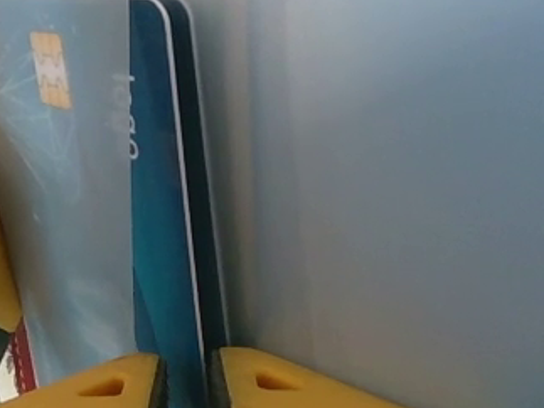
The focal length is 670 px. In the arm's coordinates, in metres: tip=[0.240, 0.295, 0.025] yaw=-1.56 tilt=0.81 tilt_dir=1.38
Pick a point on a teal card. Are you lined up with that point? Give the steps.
Teal card: at (159, 245)
Where the gripper would land if it went straight down: (195, 380)
Offset right in the picture ~ -0.006 m
Offset up in the picture ~ 0.020 m
Picture right, in the arm's axes = (cos(yaw), sin(yaw)) = (cos(-1.56), sin(-1.56)) = (0.011, -1.000)
Picture up, in the arm's axes = (-sin(yaw), cos(yaw)) = (1.000, 0.011)
Move = offset right * picture right + offset up * picture up = -0.006 * (0.011, -1.000) + 0.020 * (1.000, 0.011) = (0.020, 0.006) m
New position = tip + move = (0.240, 0.295) + (0.020, 0.006) = (0.260, 0.301) m
Distance to move = sqrt(0.020**2 + 0.006**2) = 0.021 m
Lined up (within 0.02 m)? 0.021 >= 0.02, so no
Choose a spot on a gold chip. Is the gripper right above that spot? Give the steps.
Gold chip: at (46, 59)
Where the gripper would land if it went straight down: (195, 380)
Offset right in the picture ~ -0.029 m
Offset up in the picture ~ 0.043 m
Picture right, in the arm's axes = (cos(yaw), sin(yaw)) = (cos(-1.56), sin(-1.56)) = (0.011, -1.000)
Picture up, in the arm's axes = (-sin(yaw), cos(yaw)) = (1.000, 0.011)
Move = offset right * picture right + offset up * picture up = -0.029 * (0.011, -1.000) + 0.043 * (1.000, 0.011) = (0.043, 0.029) m
New position = tip + move = (0.240, 0.295) + (0.043, 0.029) = (0.283, 0.324) m
Distance to move = sqrt(0.043**2 + 0.029**2) = 0.052 m
Lined up (within 0.02 m)? 0.052 >= 0.02, so no
